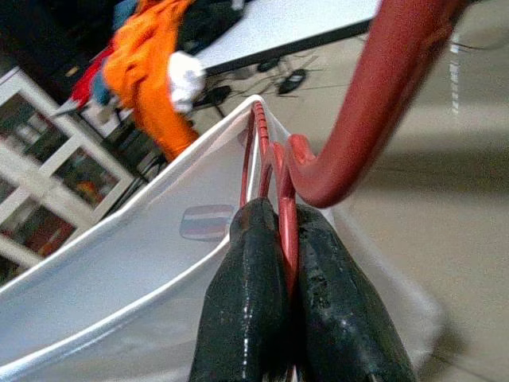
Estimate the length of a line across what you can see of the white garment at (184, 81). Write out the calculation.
Physical size ≈ 7.9 cm
Edge pixels: (169, 81), (204, 81)
Apparent size = 204 - 169 = 35 px
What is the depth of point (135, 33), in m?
0.722
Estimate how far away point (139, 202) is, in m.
0.211
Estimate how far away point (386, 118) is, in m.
0.060
